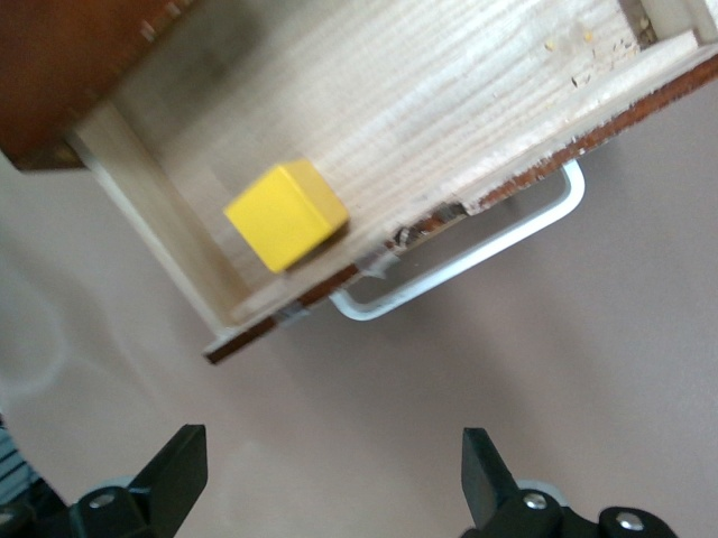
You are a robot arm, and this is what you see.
**Relative to the gripper, how far over to the left or right is the tray located at x=449, y=101 (cm)? Reply in plain English.**
The left/right gap between the gripper fingers and the tray located at x=449, y=101 measures 6.3 centimetres to the right.

**The block located at x=285, y=213, relative to the gripper: left side or right side? Reply in plain English.**
From the hand's current position, the block located at x=285, y=213 is to the left.

